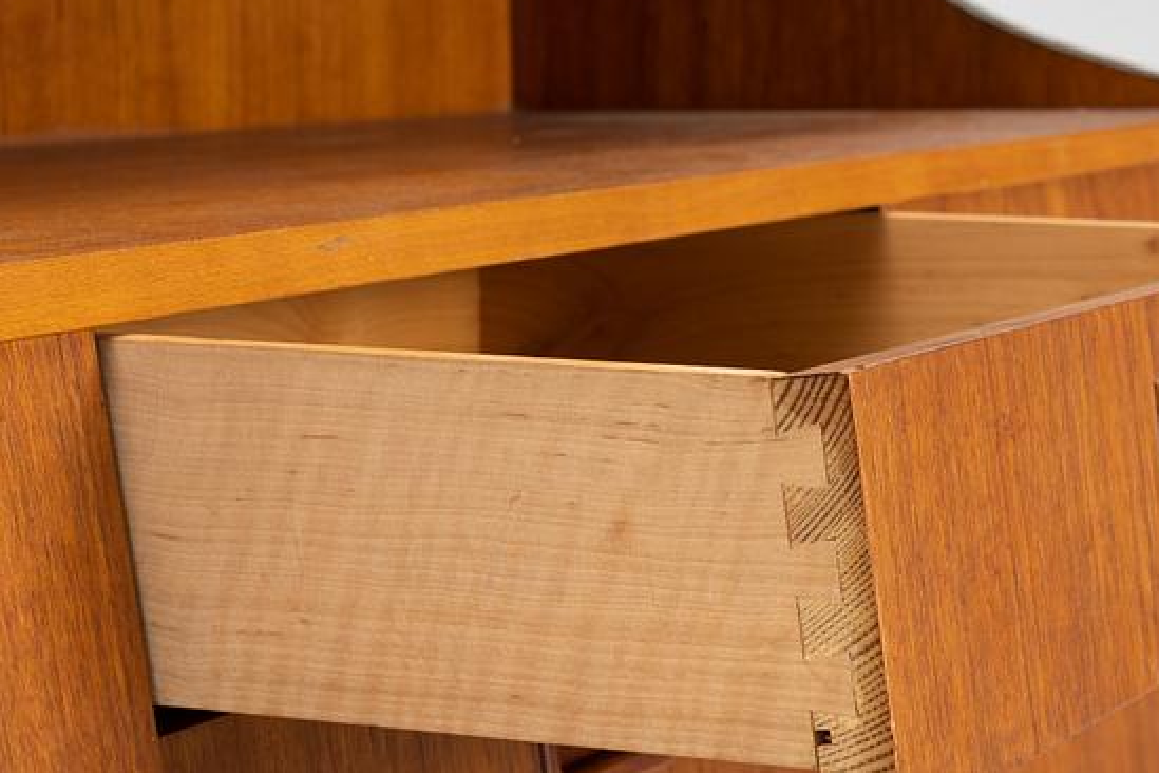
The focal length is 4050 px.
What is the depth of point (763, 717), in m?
1.238
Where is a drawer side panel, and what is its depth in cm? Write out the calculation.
Location: (471, 545)
Edge pixels: (123, 482), (832, 596)
Size in the image = √((832 − 123)² + (596 − 482)²) = 718 px
True size ≈ 22.4 cm
Depth = focal length × true size ÷ size in the image = 4050 × 22.4 ÷ 718 = 126.4 cm
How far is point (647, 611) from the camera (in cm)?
124.5
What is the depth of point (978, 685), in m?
1.272
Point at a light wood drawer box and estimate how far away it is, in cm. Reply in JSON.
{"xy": [780, 488], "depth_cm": 122.4}
